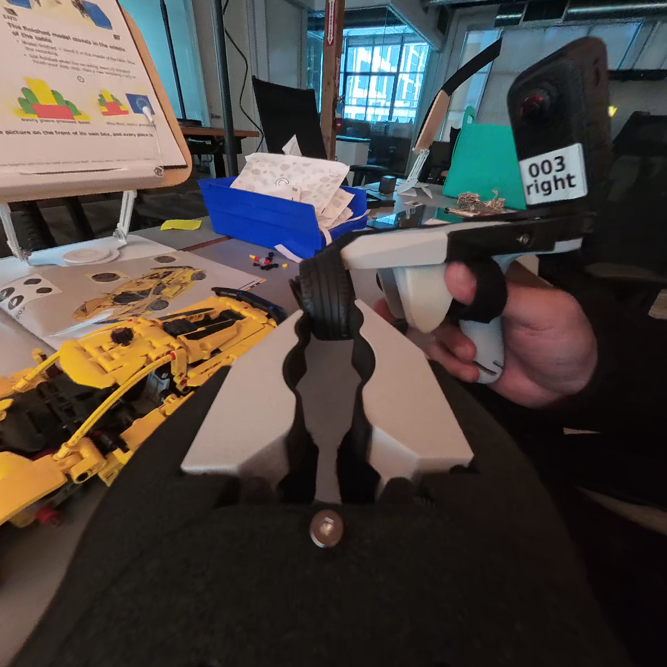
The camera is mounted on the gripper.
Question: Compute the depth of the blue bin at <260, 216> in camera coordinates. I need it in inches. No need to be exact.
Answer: 21 in.

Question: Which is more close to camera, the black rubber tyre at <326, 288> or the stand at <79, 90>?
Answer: The black rubber tyre.

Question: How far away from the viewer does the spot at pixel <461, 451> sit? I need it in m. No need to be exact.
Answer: 0.07 m.

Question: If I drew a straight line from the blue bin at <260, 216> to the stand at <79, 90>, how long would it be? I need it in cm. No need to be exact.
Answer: 27 cm.

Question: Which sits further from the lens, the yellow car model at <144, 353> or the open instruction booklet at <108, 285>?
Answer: The open instruction booklet.

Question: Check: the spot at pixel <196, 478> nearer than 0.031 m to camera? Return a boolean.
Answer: False

